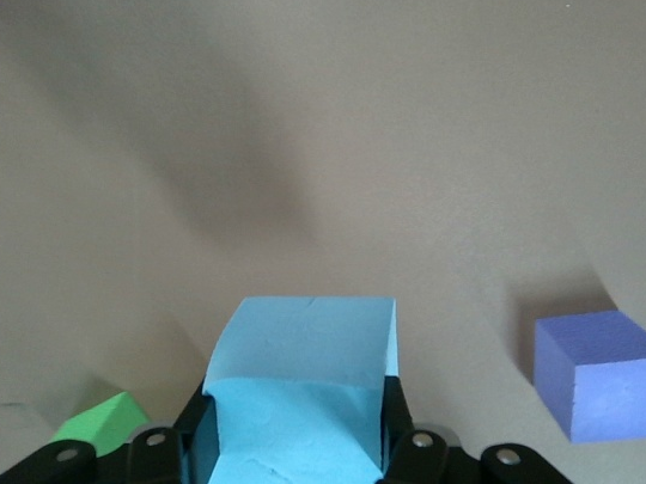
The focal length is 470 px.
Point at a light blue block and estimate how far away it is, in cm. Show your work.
Position in the image: (298, 367)
Edge pixels: (218, 409), (379, 409)
Span in pixels = 379 - 218 = 161 px
True span ~ 4.8 cm
Distance = focal length * true span / span in pixels = 470 * 4.8 / 161 = 14.0 cm
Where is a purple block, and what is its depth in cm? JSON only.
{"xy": [604, 375], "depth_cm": 27.6}
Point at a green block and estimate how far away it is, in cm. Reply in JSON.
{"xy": [104, 426], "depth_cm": 32.0}
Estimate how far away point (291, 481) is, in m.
0.138
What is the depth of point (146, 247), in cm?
31.8
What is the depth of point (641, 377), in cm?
27.5
